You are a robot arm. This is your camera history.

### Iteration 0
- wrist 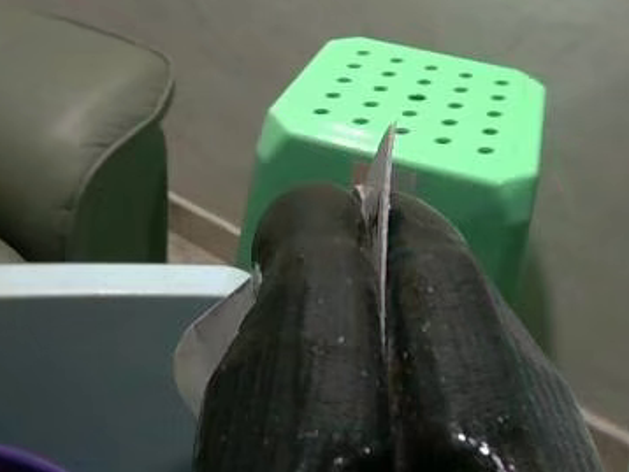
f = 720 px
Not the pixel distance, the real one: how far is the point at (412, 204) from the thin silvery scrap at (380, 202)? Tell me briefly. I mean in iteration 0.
About 0.4 centimetres apart.

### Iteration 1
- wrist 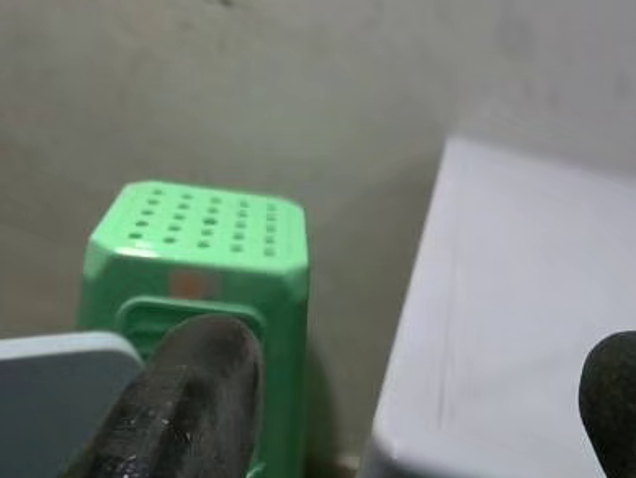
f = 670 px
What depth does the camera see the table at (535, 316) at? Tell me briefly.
Its depth is about 42.1 centimetres.
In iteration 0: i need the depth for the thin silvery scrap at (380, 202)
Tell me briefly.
8.7 centimetres or so.
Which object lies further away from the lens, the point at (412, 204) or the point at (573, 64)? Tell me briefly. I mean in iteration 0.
It's the point at (573, 64).
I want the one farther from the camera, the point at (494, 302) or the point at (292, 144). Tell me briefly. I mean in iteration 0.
It would be the point at (292, 144).
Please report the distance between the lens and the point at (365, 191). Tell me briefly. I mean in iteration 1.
Looks like 101.5 centimetres.
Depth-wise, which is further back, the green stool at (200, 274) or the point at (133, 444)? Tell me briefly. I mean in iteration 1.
I'd go with the green stool at (200, 274).
